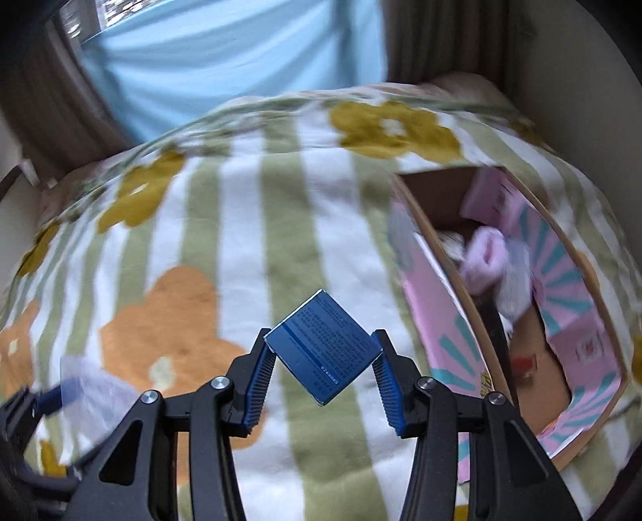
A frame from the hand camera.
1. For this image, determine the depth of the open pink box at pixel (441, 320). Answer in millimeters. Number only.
191
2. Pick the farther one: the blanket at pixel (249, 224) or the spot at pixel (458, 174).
blanket at pixel (249, 224)
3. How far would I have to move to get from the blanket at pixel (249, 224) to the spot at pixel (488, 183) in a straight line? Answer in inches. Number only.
13.4
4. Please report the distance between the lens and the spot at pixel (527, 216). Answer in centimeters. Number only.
21.9
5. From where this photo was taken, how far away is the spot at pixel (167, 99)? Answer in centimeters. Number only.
61.5
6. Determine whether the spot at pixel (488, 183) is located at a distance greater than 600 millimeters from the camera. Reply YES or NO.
NO.
